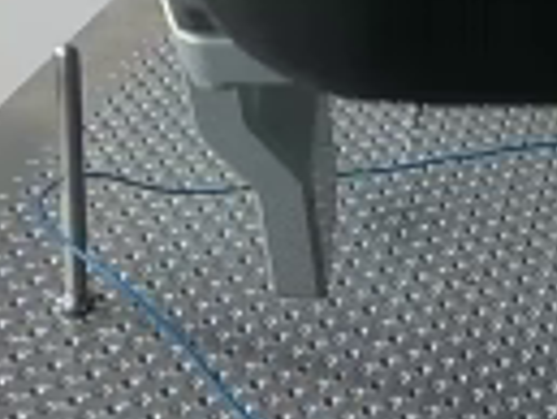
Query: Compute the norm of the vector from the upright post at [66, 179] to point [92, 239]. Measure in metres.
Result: 0.107 metres.
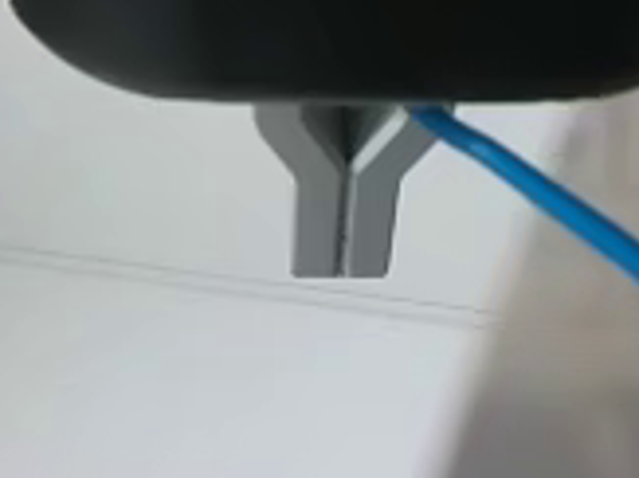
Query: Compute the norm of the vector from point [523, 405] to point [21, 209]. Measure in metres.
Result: 1.453 metres.
